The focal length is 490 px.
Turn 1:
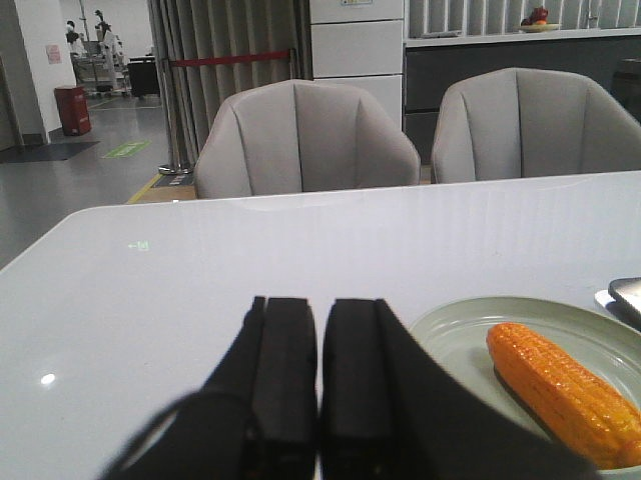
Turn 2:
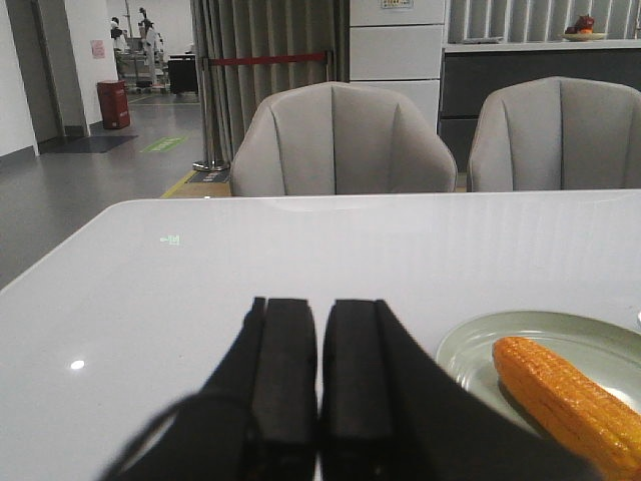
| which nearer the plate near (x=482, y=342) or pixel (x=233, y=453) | pixel (x=233, y=453) |
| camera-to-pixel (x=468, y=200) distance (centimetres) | 85 |
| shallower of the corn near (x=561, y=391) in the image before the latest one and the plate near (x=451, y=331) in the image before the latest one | corn |
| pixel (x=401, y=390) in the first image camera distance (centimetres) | 8 |
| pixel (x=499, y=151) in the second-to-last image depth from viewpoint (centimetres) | 118 |
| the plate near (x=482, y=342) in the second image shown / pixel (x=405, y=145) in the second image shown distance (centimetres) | 73 |
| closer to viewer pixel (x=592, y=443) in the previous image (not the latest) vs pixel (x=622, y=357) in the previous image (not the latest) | pixel (x=592, y=443) in the previous image (not the latest) |
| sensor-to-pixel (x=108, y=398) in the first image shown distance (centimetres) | 40 |
